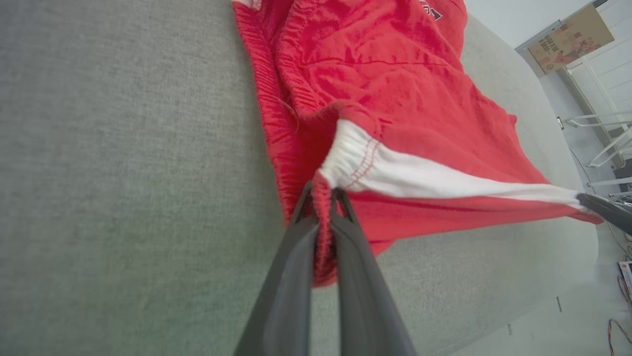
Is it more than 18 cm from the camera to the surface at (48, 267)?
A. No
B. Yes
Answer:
A
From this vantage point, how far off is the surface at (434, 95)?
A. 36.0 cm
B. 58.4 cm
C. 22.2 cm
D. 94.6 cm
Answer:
C
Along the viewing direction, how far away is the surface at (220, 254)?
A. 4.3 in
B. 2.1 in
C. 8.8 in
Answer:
A
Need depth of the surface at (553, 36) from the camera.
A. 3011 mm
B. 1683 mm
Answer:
B
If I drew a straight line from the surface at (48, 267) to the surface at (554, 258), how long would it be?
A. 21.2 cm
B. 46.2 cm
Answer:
B
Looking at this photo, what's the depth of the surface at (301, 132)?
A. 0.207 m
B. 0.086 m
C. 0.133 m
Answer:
C
